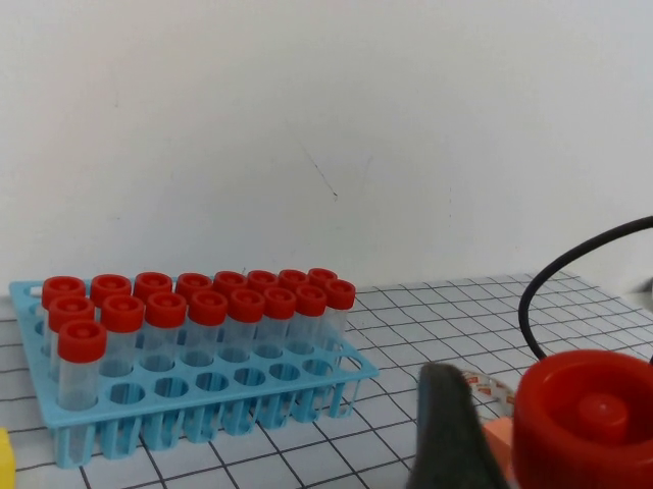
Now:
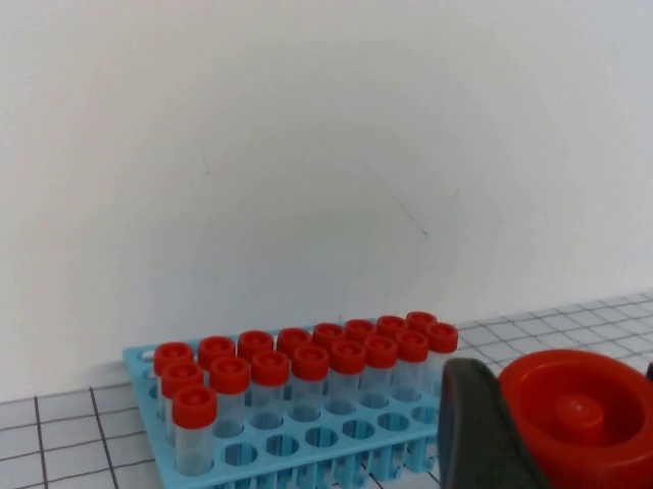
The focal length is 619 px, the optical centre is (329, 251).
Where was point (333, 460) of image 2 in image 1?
[221, 405]
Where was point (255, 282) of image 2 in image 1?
[158, 226]
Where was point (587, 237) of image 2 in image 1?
[484, 217]
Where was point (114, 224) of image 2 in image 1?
[9, 148]
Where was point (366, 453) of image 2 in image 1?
[255, 400]
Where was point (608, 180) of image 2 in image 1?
[510, 164]
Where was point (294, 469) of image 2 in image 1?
[181, 410]
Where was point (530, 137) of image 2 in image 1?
[443, 113]
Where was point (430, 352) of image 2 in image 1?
[327, 308]
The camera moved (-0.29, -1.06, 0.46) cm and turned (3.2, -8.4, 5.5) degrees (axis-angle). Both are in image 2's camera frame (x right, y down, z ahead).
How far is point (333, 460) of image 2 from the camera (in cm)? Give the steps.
In image 1: (221, 405)
Lens distortion: small
With the camera's turn undone = (221, 405) rotated by (-3.2, 8.4, -5.5) degrees = (329, 445)
Shift in y = 445 − 460 = -15 px
Pixels from centre = 445 − 251 = 194 px
Depth = (focal length × move down − pixels from centre × move ahead) ÷ shift = (619 × (-1.06) − 194 × 0.46) ÷ (-15) = (-656.14 − 89.24) ÷ (-15) = -745.38 ÷ (-15) = 49.7 cm
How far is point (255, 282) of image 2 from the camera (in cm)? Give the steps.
In image 1: (158, 226)
Lens distortion: small
With the camera's turn undone = (158, 226) rotated by (-3.2, 8.4, -5.5) degrees = (253, 273)
Shift in y = 273 − 282 = -9 px, too small to triangulate
Depth by eye ≈ 65.9 cm
